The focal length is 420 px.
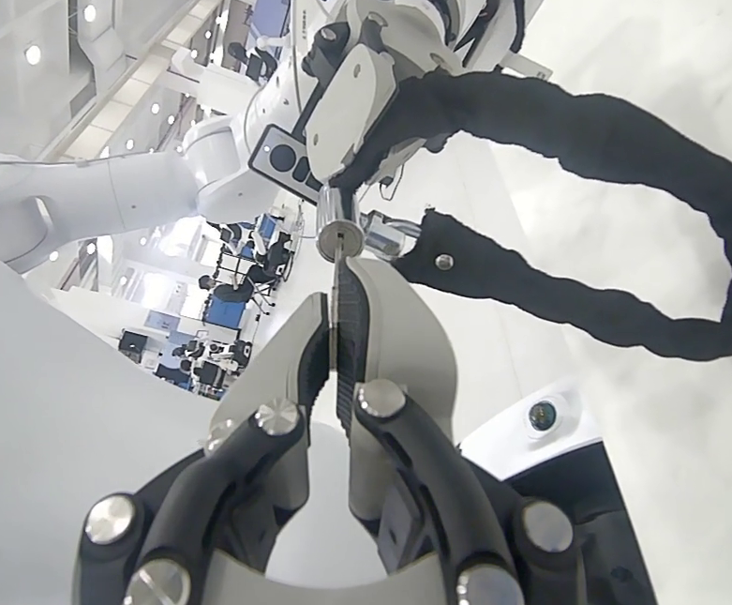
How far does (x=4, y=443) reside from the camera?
0.266m

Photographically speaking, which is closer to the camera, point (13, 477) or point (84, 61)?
point (13, 477)

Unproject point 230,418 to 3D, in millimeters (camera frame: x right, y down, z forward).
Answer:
(-29, 24, 88)

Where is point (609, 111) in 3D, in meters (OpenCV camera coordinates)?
(0.110, -0.088, 0.193)

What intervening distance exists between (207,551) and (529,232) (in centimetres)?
46.6

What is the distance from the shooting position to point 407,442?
7.8 centimetres

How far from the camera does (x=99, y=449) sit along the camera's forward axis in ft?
1.067

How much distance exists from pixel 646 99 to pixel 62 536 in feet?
1.850

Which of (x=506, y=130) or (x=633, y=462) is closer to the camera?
(x=506, y=130)

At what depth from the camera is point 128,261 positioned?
4495 mm

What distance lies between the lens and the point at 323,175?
205 mm

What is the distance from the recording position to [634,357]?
12.86 inches

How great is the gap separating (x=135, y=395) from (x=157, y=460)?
0.061 meters

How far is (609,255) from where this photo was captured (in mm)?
368

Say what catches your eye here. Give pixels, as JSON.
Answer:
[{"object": "keyhole", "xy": [332, 240]}]

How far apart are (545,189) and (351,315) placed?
1.372 feet

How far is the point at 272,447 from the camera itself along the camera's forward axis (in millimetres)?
79

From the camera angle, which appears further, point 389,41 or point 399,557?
point 389,41
